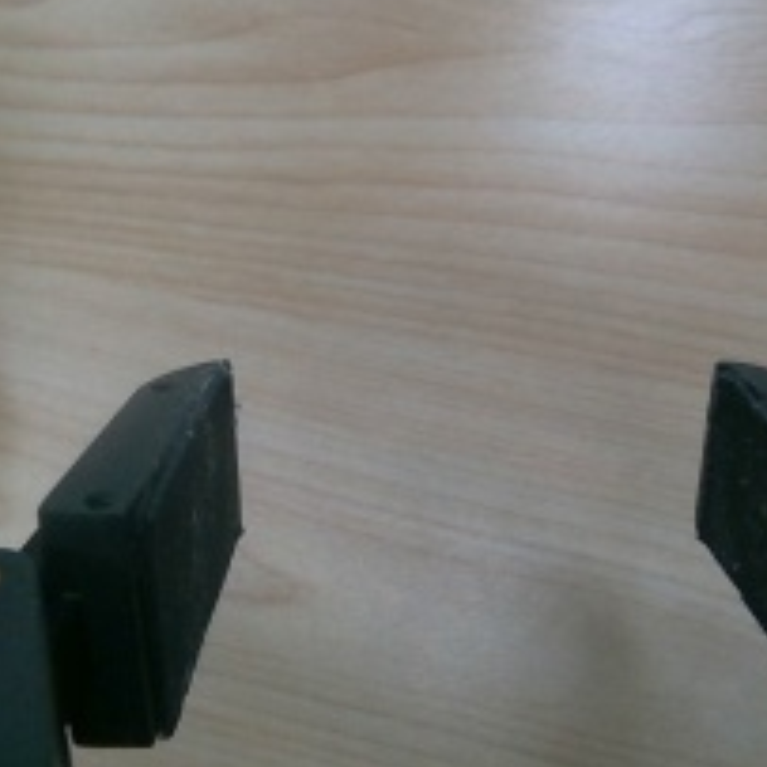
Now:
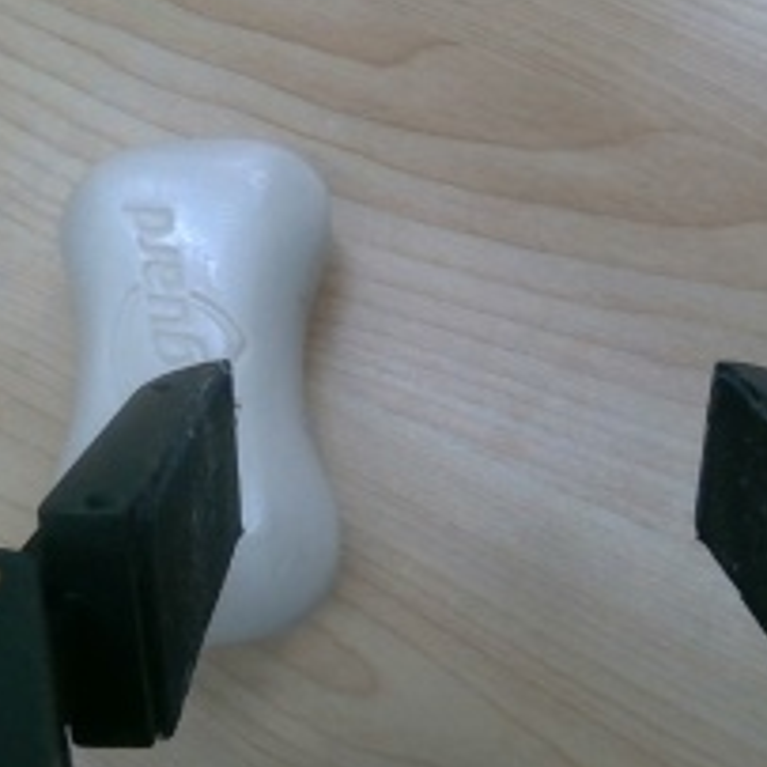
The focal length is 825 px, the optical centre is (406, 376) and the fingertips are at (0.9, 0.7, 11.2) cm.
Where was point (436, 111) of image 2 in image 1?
[74, 30]
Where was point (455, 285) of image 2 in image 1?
[93, 154]
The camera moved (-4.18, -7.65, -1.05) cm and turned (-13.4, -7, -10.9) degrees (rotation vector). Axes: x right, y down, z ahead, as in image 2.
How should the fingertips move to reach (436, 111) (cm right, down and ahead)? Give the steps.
Same point in image 1: (74, 30)
Lens distortion: small
Corrected for the turn = (74, 30) rotated by (13.4, 7, 10.9) degrees = (244, -263)
Disparity in y = -263 − 111 = -374 px
Pixels from centre = -263 − 376 = -639 px
Depth = (focal length × move down − pixels from centre × move ahead) ÷ disparity = (825 × (-7.65) − (-639) × (-1.05)) ÷ (-374) = (-6311.25 − 670.95) ÷ (-374) = -6982.2 ÷ (-374) = 18.7 cm
Right of the camera = (x − centre x) × depth ÷ focal length = (436 − 406) × 18.7 ÷ 825 = 0.7 cm
Down from the camera = (y − centre y) × depth ÷ focal length = (111 − 376) × 18.7 ÷ 825 = -6.0 cm
Offset = (right, down, depth) − fingertips = (0.7, -6.0, 18.7) − (0.9, 0.7, 11.2) = (-0.2, -6.7, 7.5) cm
Is that point where the fingertips would close? no
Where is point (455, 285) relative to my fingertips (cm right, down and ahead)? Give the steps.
Same point in image 1: (93, 154)
Lens distortion: small
Corrected for the turn = (93, 154) rotated by (13.4, 7, 10.9) degrees = (247, -109)
Disparity in y = -109 − 285 = -394 px
Pixels from centre = -109 − 376 = -485 px
Depth = (focal length × move down − pixels from centre × move ahead) ÷ disparity = (825 × (-7.65) − (-485) × (-1.05)) ÷ (-394) = (-6311.25 − 509.25) ÷ (-394) = -6820.5 ÷ (-394) = 17.3 cm
Right of the camera = (x − centre x) × depth ÷ focal length = (455 − 406) × 17.3 ÷ 825 = 1.0 cm
Down from the camera = (y − centre y) × depth ÷ focal length = (285 − 376) × 17.3 ÷ 825 = -1.9 cm
Offset = (right, down, depth) − fingertips = (1.0, -1.9, 17.3) − (0.9, 0.7, 11.2) = (0.1, -2.6, 6.1) cm
Is that point where the fingertips would close? no
